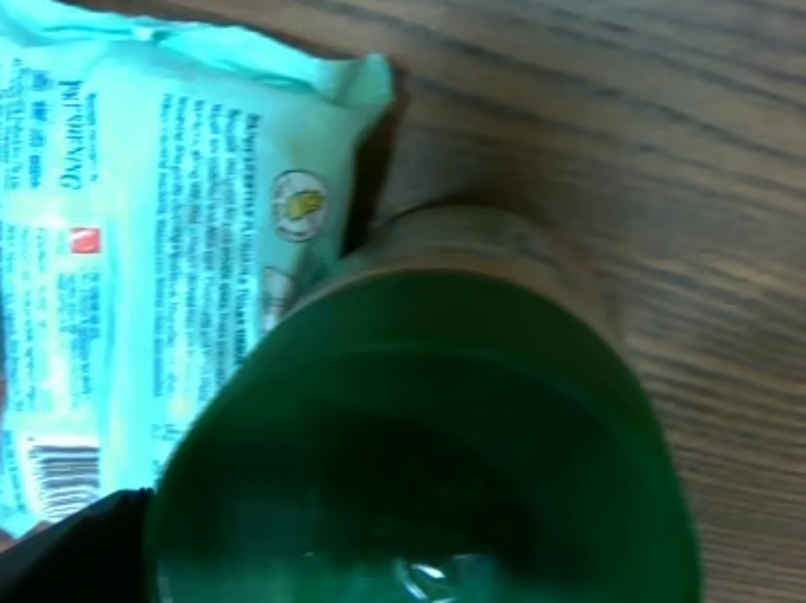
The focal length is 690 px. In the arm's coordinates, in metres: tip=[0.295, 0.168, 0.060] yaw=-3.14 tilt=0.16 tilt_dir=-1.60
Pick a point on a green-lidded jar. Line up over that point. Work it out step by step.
Green-lidded jar: at (421, 512)
Where the gripper would land: (495, 530)
Offset right in the image: about -0.008 m
Offset up in the image: about 0.013 m
Image right, in the arm's axes = (cos(yaw), sin(yaw)) = (cos(-3.14), sin(-3.14)) = (-1.000, -0.002)
Image up, in the arm's axes = (-sin(yaw), cos(yaw)) = (0.002, -1.000)
Move = offset right * image right + offset up * image up = -0.008 * (-1.000, -0.002) + 0.013 * (0.002, -1.000) = (0.008, -0.013) m
New position = tip + move = (0.295, 0.168) + (0.008, -0.013) = (0.303, 0.155) m
Length of the move = sqrt(0.008^2 + (-0.013)^2) = 0.015 m
Lined up before moving (within 0.02 m)? 0.015 < 0.02, so yes
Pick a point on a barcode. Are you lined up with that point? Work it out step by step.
Barcode: at (65, 467)
Where the gripper would land: (495, 530)
Offset right in the image: about -0.092 m
Offset up in the image: about -0.020 m (as if seen from straight overhead; perspective puts the point's pixel above the landing spot)
Image right, in the arm's axes = (cos(yaw), sin(yaw)) = (cos(-3.14), sin(-3.14)) = (-1.000, -0.002)
Image up, in the arm's axes = (-sin(yaw), cos(yaw)) = (0.002, -1.000)
Move = offset right * image right + offset up * image up = -0.092 * (-1.000, -0.002) + (-0.020) * (0.002, -1.000) = (0.092, 0.020) m
New position = tip + move = (0.295, 0.168) + (0.092, 0.020) = (0.387, 0.188) m
Length of the move = sqrt(0.092^2 + 0.020^2) = 0.094 m
Lined up (within 0.02 m)? 0.094 >= 0.02, so no
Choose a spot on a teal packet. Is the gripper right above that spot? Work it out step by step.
Teal packet: at (173, 128)
Where the gripper would land: (495, 530)
Offset right in the image: about -0.056 m
Offset up in the image: about 0.051 m
Image right, in the arm's axes = (cos(yaw), sin(yaw)) = (cos(-3.14), sin(-3.14)) = (-1.000, -0.002)
Image up, in the arm's axes = (-sin(yaw), cos(yaw)) = (0.002, -1.000)
Move = offset right * image right + offset up * image up = -0.056 * (-1.000, -0.002) + 0.051 * (0.002, -1.000) = (0.056, -0.051) m
New position = tip + move = (0.295, 0.168) + (0.056, -0.051) = (0.351, 0.117) m
Length of the move = sqrt(0.056^2 + (-0.051)^2) = 0.076 m
Lined up (within 0.02 m)? 0.076 >= 0.02, so no
